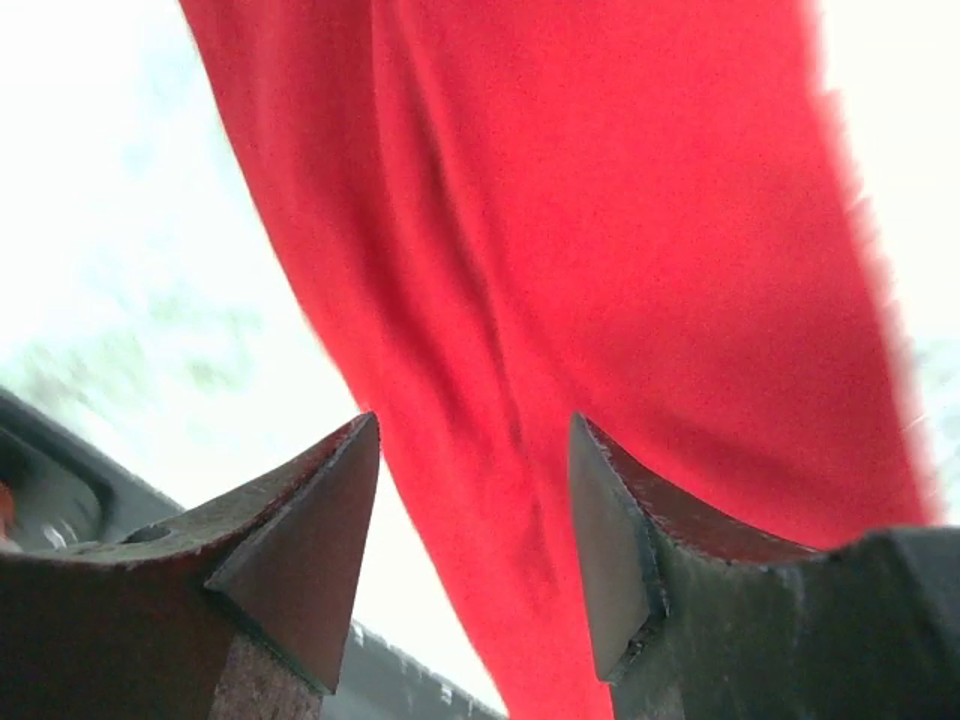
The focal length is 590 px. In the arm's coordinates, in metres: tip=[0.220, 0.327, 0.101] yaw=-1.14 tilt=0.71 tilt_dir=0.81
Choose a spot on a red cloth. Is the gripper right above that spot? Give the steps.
Red cloth: pixel (542, 210)
Going straight down, the gripper lands at: (541, 364)
Gap right in the image ≈ -0.001 m
Gap up in the image ≈ 0.055 m
Image right, in the arm's axes = (cos(yaw), sin(yaw)) = (cos(-1.14), sin(-1.14)) = (0.418, -0.909)
Image up, in the arm's axes = (-sin(yaw), cos(yaw)) = (0.909, 0.418)
Move = gap right · image right + gap up · image up = -0.001 · (0.418, -0.909) + 0.055 · (0.909, 0.418) = (0.050, 0.024) m
Target = tip + move = (0.220, 0.327) + (0.050, 0.024) = (0.270, 0.351) m
Distance to move = √(0.050² + 0.024²) = 0.055 m
Lined up (within 0.02 m)? 0.055 ≥ 0.02, so no
